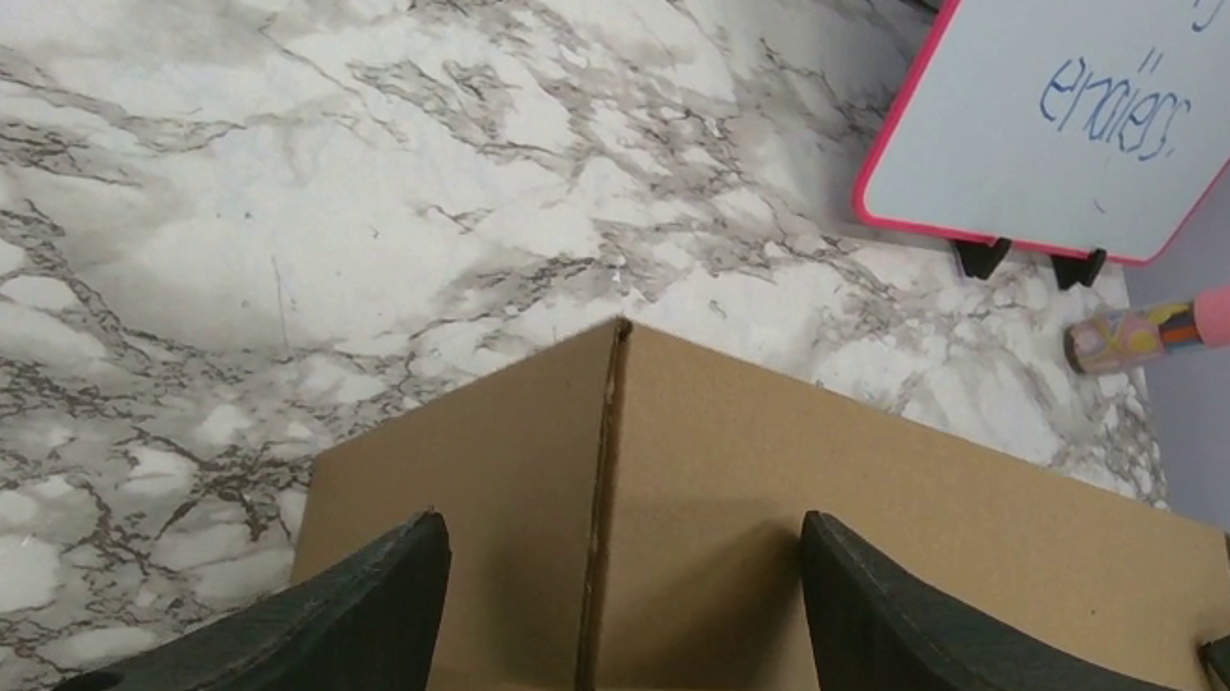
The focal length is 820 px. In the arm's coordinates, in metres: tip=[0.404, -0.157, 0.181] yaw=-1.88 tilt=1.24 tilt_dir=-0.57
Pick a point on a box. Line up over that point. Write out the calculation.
Box: at (622, 468)
Where the gripper would land: (621, 528)
Offset right in the image ≈ -0.013 m
Offset up in the image ≈ 0.006 m
Image right, in the arm's axes = (cos(yaw), sin(yaw)) = (cos(-1.88), sin(-1.88)) = (-0.304, -0.953)
Image up, in the arm's axes = (-sin(yaw), cos(yaw)) = (0.953, -0.304)
Move = offset right * image right + offset up * image up = -0.013 * (-0.304, -0.953) + 0.006 * (0.953, -0.304) = (0.010, 0.011) m
Goal = tip + move = (0.404, -0.157) + (0.010, 0.011) = (0.414, -0.146) m
Distance to move = sqrt(0.010^2 + 0.011^2) = 0.015 m
Lined up to begin with (within 0.02 m)? 0.015 < 0.02, so yes
